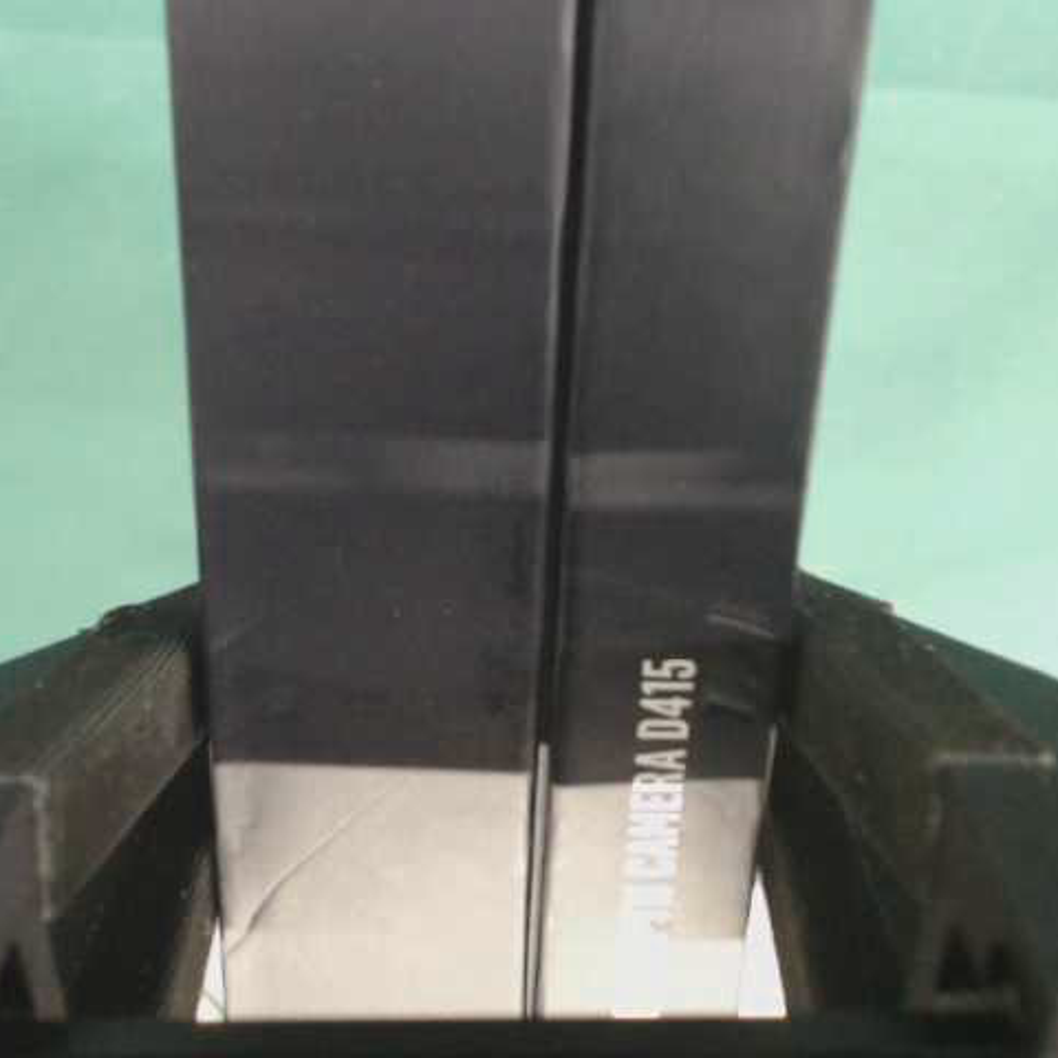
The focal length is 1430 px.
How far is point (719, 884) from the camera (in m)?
0.134
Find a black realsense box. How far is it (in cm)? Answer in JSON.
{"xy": [373, 144], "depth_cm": 10.5}
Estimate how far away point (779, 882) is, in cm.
13.0
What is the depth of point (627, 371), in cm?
11.3
